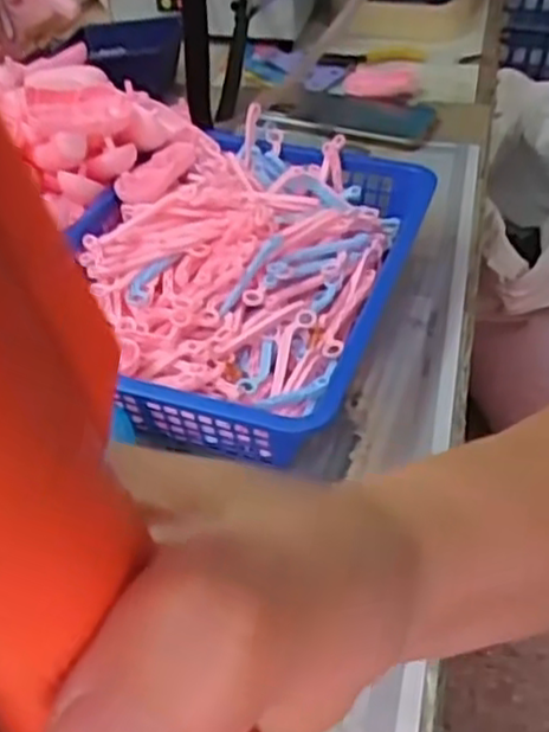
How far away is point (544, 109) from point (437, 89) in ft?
1.601

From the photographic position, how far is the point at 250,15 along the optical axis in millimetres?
867

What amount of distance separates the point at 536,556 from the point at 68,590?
0.152 metres

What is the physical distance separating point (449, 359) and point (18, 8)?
67.2cm

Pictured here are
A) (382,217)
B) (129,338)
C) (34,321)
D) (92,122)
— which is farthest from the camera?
(382,217)

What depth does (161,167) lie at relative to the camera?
573 mm

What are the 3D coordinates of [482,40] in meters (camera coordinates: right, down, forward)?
(0.220, -0.335, 0.921)

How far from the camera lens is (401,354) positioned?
0.540 m

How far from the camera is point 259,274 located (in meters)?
0.526

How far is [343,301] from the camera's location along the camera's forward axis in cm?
51.9

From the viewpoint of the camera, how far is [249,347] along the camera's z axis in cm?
51.6

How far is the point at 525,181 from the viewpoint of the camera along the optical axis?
4.355 ft

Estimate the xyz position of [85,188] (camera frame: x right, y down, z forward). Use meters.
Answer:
(-0.128, -0.115, 0.569)

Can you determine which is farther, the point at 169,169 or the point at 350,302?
the point at 169,169

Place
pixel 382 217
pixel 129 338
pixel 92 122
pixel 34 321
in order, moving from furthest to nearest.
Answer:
pixel 382 217 → pixel 92 122 → pixel 129 338 → pixel 34 321

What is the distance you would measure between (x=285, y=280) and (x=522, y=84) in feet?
2.802

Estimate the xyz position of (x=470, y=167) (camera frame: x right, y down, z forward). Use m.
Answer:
(0.172, -0.167, 0.746)

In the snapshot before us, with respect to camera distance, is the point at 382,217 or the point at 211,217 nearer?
the point at 211,217

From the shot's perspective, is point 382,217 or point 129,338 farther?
point 382,217

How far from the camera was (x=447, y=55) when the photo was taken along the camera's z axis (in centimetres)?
91.4

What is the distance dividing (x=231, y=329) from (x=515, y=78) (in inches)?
34.40

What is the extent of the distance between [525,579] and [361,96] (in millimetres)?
690

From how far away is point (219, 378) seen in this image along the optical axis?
491mm
